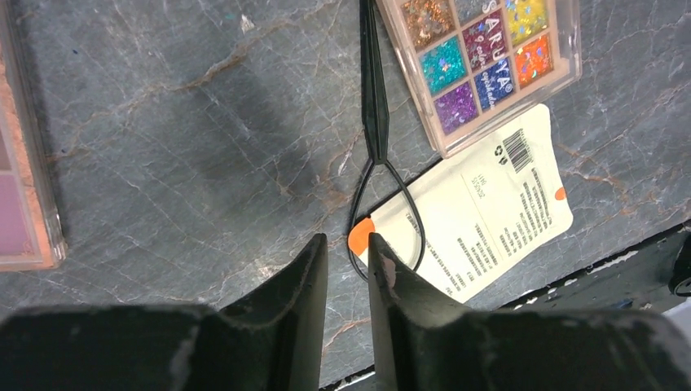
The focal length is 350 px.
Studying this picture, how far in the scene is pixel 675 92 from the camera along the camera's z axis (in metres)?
0.192

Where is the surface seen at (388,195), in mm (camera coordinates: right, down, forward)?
(18, 0, 166)

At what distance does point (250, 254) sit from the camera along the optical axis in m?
0.159

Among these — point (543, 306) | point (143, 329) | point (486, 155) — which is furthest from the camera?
point (543, 306)

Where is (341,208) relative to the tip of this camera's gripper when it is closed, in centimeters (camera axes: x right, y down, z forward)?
(-0.3, -1.3, 1.2)

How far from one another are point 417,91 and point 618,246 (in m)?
0.222

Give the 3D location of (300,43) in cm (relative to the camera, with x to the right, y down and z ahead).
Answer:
(-1.7, -5.3, 12.1)

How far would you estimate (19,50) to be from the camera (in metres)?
0.098

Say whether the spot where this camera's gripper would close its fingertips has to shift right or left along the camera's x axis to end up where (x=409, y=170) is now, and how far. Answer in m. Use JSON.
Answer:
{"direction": "right", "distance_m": 0.029}

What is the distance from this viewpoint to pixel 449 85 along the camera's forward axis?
14.0 cm

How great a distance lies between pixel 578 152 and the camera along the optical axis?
192 millimetres

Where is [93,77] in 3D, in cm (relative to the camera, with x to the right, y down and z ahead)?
(-7.9, -3.7, 10.7)

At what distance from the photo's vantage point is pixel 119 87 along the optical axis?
0.364ft

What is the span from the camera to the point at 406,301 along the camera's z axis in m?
0.078

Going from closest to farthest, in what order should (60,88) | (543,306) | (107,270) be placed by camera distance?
(60,88) → (107,270) → (543,306)

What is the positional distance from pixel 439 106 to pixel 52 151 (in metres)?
0.139

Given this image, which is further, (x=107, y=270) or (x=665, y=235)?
(x=665, y=235)

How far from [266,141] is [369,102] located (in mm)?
43

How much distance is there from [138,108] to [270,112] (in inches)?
1.68

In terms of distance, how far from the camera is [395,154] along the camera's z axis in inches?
6.14

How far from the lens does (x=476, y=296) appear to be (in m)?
0.231

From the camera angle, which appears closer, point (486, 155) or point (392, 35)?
point (392, 35)

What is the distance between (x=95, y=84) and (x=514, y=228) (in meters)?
0.203

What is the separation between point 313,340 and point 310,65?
0.299 feet

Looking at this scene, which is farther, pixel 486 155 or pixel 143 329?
pixel 486 155

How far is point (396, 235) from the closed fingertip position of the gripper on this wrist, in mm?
35

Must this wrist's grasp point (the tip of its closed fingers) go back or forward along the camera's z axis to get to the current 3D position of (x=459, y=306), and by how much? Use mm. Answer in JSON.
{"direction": "back", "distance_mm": 73}
